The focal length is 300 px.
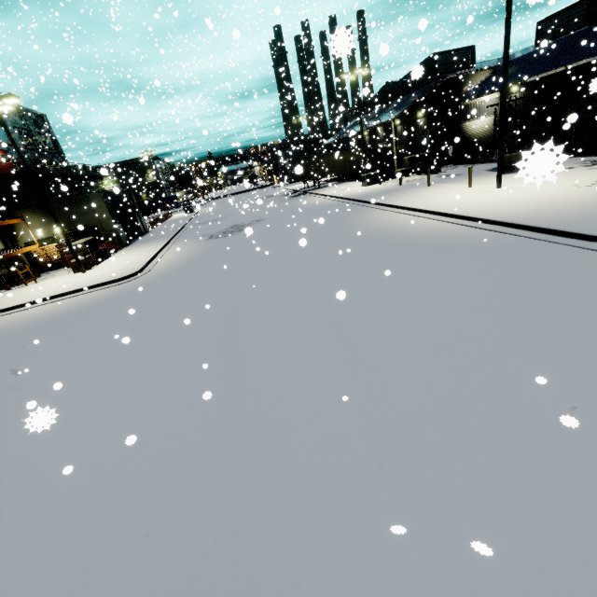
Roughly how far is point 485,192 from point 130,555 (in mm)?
19154

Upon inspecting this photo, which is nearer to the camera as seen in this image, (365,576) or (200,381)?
(365,576)

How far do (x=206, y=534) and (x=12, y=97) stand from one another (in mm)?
22823

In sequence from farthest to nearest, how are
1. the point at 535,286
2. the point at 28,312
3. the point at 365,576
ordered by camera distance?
the point at 28,312
the point at 535,286
the point at 365,576

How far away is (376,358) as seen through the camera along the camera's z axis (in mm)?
5820

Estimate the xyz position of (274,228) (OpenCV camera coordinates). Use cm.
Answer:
(-169, -499, 2116)

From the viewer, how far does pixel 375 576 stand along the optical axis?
2.88 metres

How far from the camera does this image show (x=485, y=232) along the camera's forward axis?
1101cm

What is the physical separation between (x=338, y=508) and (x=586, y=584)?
221 cm

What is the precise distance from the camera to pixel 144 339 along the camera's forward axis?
8.96 meters

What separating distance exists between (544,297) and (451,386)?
366 cm

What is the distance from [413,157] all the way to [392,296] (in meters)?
27.8

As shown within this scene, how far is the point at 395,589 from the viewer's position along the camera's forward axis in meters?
2.77

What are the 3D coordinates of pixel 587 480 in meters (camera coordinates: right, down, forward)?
(3.12, 1.97, 3.23)

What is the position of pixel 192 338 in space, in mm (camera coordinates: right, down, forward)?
(-2954, 1106, 8328)

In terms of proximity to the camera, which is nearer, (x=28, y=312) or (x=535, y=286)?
(x=535, y=286)

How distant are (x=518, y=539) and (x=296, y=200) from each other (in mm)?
34596

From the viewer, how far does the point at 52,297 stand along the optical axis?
15.7 meters

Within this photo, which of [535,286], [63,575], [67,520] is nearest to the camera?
[63,575]

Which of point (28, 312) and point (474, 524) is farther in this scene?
point (28, 312)

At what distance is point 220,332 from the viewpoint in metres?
8.27

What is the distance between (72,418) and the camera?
20.3 ft

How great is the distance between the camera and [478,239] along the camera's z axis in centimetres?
1053
